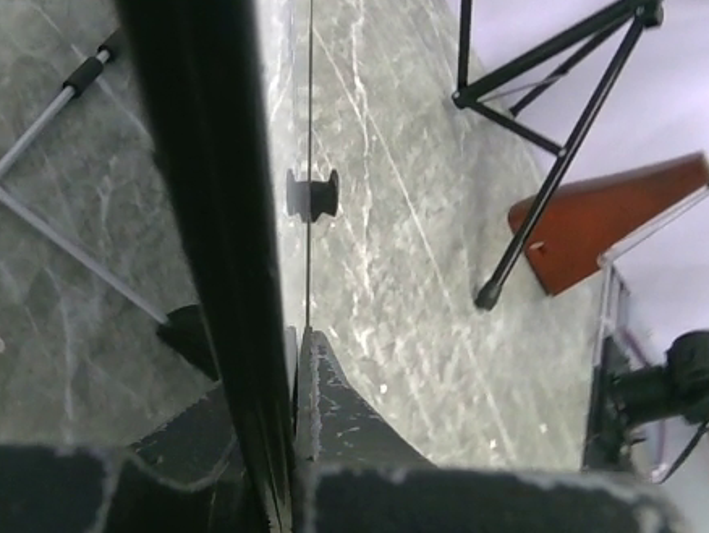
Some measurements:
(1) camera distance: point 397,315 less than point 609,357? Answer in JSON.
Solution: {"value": true}
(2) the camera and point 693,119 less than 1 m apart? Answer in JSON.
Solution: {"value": true}
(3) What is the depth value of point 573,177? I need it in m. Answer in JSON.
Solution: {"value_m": 0.949}
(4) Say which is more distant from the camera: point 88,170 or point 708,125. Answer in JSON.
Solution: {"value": "point 708,125"}
